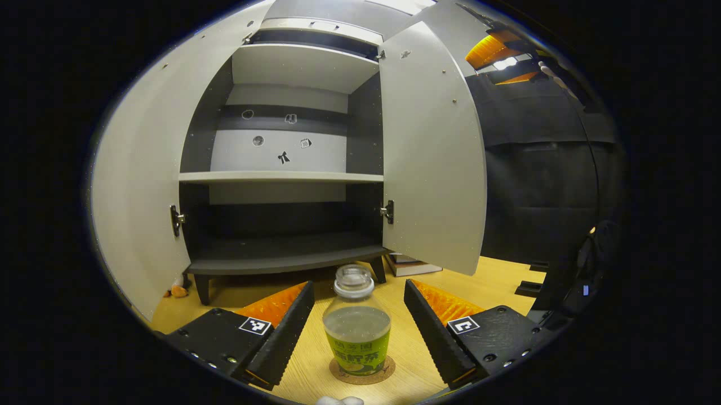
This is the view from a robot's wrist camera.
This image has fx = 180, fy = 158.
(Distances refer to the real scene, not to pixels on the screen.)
Question: Point (283, 208) to point (274, 306), how far? A rough figure will do. Tell me briefly.
Answer: Approximately 504 millimetres.

Question: Figure out whether point (253, 93) or point (445, 197) is nearer the camera. Tell me briefly.
Answer: Point (445, 197) is closest.

Question: Work out how far point (468, 214) is from the camera's viewpoint. A rough figure will do. Tell me briefly.
Answer: Estimated at 253 millimetres.

Question: Depth check: which is nearer the camera, point (283, 208) or point (456, 136)? Tell me briefly.
Answer: Point (456, 136) is nearer the lens.

Question: What's the depth of point (274, 306) in this frame? A rough figure will do. Tell me briefly.
Answer: Point (274, 306) sits about 94 millimetres away.

Question: What's the 3D distance point (253, 93) to point (237, 235)? A rough figure will do. Tell me briefly.
Answer: It's about 568 millimetres.

